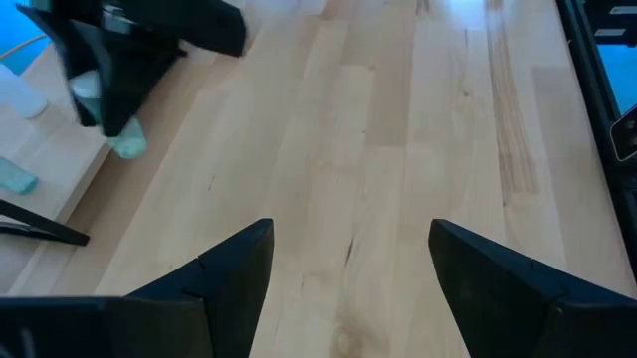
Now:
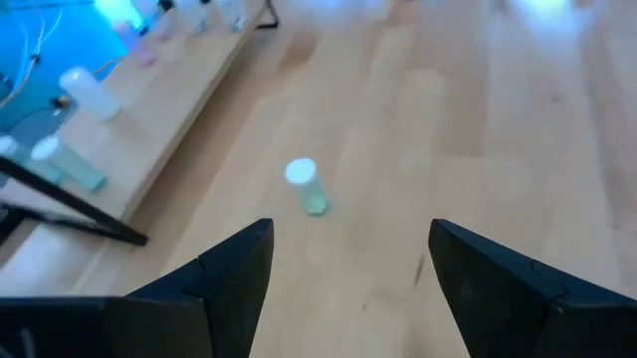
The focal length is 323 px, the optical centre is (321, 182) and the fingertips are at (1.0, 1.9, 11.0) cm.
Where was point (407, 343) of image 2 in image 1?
[340, 315]
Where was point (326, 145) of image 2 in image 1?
[264, 139]
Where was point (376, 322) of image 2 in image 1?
[312, 299]
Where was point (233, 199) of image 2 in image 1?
[175, 195]
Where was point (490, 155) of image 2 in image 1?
[410, 146]
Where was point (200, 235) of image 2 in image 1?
[144, 232]
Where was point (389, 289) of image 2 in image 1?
[323, 270]
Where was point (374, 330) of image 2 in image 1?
[311, 306]
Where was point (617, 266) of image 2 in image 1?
[506, 235]
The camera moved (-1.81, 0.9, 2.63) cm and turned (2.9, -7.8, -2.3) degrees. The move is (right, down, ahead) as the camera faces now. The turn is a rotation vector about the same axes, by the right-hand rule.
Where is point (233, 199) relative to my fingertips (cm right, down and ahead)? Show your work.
Same point in image 1: (175, 195)
Lens distortion: small
With the camera's turn undone = (175, 195) rotated by (-2.9, 7.8, 2.3) degrees = (224, 206)
Parallax in x = 224 - 233 = -9 px, too small to triangulate
Estimated depth ≈ 35.2 cm
Right of the camera = (x - centre x) × depth / focal length = (233 - 321) × 35.2 / 323 = -9.6 cm
Down from the camera = (y - centre y) × depth / focal length = (199 - 182) × 35.2 / 323 = 1.9 cm
Offset = (right, down, depth) - fingertips = (-9.6, 1.9, 35.2) - (1.0, 1.9, 11.0) = (-10.6, 0.0, 24.2) cm
Between the fingers? no
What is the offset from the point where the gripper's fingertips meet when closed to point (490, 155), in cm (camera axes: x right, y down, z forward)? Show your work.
Same point in image 1: (410, 146)
Lens distortion: small
With the camera's turn undone = (410, 146) rotated by (-2.9, 7.8, 2.3) degrees = (460, 166)
Parallax in x = 460 - 490 = -30 px
Pixels from centre = 460 - 321 = 139 px
Depth = (focal length × move right - pixels from centre × move ahead) / parallax = (323 × (-1.81) - 139 × 2.63) / (-30) = (-584.63 - 365.57) / (-30) = -950.2 / (-30) = 31.7 cm
Right of the camera = (x - centre x) × depth / focal length = (490 - 321) × 31.7 / 323 = 16.6 cm
Down from the camera = (y - centre y) × depth / focal length = (155 - 182) × 31.7 / 323 = -2.6 cm
Offset = (right, down, depth) - fingertips = (16.6, -2.6, 31.7) - (1.0, 1.9, 11.0) = (15.6, -4.5, 20.7) cm
Between the fingers? no
